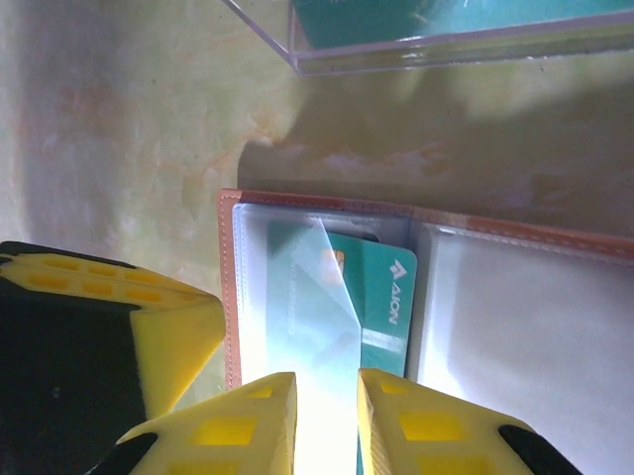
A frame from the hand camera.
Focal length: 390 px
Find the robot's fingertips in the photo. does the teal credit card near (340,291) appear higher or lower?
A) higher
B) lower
A)
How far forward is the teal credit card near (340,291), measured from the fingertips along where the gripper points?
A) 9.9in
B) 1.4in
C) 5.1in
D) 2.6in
B)
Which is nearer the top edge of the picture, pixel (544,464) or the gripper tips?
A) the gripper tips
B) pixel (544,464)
A)
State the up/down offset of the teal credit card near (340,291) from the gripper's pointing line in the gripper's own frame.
0.2in up
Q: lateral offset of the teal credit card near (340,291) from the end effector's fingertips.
0.2in right
